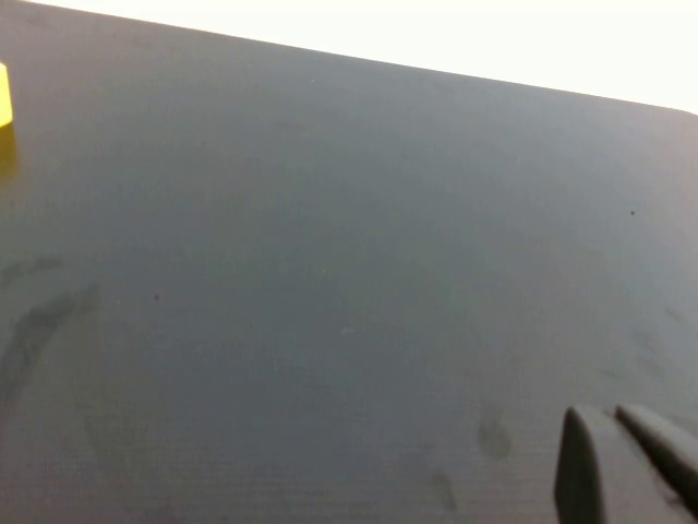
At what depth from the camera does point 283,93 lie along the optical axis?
1.581 ft

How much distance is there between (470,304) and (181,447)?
0.173 meters

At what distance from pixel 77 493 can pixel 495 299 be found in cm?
23.0

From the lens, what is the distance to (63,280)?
12.05 inches

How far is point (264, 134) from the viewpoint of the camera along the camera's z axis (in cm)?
43.4

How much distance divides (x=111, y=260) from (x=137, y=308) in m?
0.034

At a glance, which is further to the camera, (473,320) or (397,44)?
(397,44)

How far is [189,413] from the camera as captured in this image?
0.271 m

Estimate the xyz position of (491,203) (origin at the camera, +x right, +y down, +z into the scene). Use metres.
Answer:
(0.100, -0.043, 0.435)

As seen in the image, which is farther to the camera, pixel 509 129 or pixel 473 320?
pixel 509 129

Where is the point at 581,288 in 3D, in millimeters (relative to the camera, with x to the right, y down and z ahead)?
(142, 11, 391)

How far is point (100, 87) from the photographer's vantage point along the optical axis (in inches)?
16.97

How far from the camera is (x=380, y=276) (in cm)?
35.8

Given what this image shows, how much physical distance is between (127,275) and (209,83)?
0.202 m

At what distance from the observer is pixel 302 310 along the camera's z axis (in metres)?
0.326

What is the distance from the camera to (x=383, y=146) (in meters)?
0.456

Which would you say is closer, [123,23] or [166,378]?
[166,378]

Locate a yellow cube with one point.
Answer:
[5, 97]
